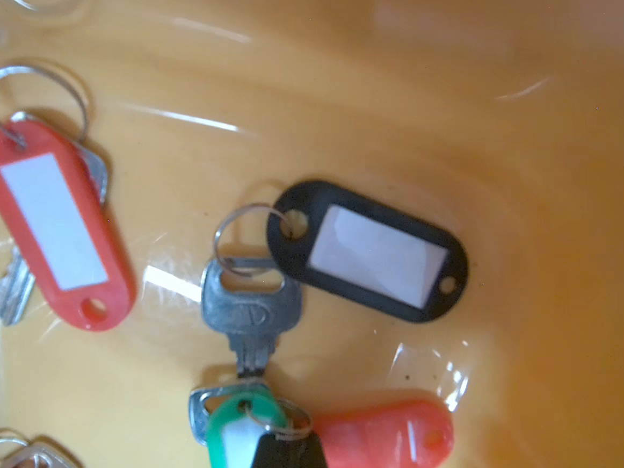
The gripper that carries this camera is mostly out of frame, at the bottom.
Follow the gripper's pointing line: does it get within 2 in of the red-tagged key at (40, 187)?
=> No.
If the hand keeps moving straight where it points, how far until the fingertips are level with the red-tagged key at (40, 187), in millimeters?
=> 15 mm.
